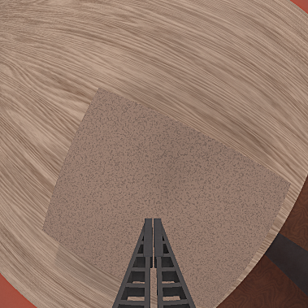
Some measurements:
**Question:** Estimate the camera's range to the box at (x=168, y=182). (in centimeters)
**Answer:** 14.5 centimeters from the camera.

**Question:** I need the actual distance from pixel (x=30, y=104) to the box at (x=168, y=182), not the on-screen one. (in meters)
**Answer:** About 0.244 meters, straight-line.

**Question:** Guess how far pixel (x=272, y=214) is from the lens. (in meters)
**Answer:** It's 0.136 meters away.

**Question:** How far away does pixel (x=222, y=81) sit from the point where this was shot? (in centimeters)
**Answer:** Looks like 20.1 centimeters.

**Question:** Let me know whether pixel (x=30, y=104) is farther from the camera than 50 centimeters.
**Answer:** No.

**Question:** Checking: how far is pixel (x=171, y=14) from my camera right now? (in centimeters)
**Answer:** Around 21.0 centimeters.

